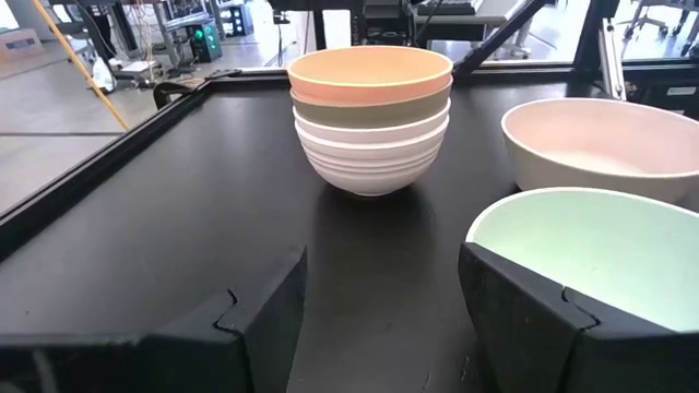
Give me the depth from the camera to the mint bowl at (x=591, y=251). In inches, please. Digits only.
9.8
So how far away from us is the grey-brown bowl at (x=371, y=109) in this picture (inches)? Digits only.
11.0
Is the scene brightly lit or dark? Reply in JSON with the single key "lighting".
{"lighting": "brightly lit"}
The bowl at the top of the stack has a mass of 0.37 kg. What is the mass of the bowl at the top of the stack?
0.37 kg
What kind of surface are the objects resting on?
A black tabletop
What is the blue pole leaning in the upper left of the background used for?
The pole in the upper left is yellow-orange, not blue, and its use can't be told from the photo.
